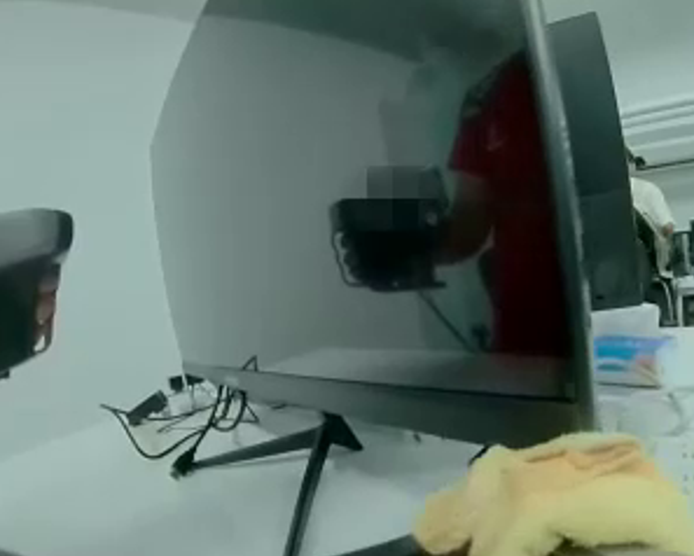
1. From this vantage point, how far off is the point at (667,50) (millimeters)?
I'd say 1938 millimeters.
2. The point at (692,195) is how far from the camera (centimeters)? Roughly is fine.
About 206 centimeters from the camera.
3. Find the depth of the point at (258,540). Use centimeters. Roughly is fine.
I'd say 25 centimeters.
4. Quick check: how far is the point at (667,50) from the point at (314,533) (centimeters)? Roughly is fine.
About 370 centimeters.
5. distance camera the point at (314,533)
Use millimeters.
The camera is 243 millimeters from the point at (314,533).
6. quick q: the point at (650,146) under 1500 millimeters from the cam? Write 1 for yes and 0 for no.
0
